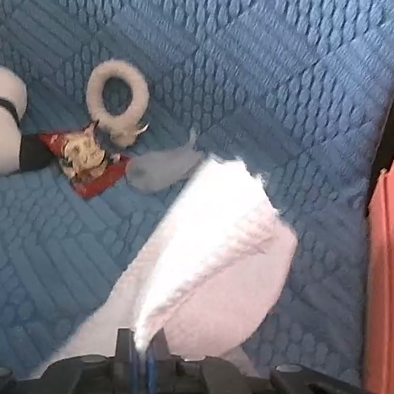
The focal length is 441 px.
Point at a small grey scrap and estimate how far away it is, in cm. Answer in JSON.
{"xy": [158, 165], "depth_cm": 33.3}
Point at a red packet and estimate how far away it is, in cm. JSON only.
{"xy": [86, 156], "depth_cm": 33.1}
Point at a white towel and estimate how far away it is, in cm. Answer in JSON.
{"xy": [210, 245], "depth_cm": 13.1}
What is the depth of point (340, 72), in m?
0.277
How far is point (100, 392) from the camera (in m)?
0.091
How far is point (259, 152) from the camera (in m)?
0.347
